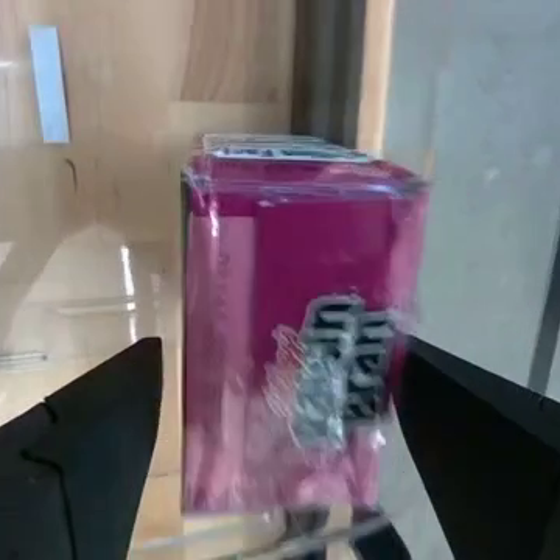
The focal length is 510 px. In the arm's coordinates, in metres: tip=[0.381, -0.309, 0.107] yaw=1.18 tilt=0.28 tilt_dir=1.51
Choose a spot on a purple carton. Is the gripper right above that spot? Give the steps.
Purple carton: pixel (297, 343)
Going straight down, the gripper lands at: (289, 366)
Error right in the picture ≈ -0.005 m
Error up in the picture ≈ 0.013 m
Picture right, in the arm's axes = (cos(yaw), sin(yaw)) = (cos(1.18), sin(1.18)) = (0.381, 0.925)
Picture up, in the arm's axes = (-sin(yaw), cos(yaw)) = (-0.925, 0.381)
Move = error right · picture right + error up · picture up = -0.005 · (0.381, 0.925) + 0.013 · (-0.925, 0.381) = (-0.014, 0.000) m
Target = tip + move = (0.381, -0.309) + (-0.014, 0.000) = (0.367, -0.309) m
Length of the move = √((-0.014)² + 0.000²) = 0.014 m
Lined up (within 0.02 m)? 0.014 < 0.02, so yes
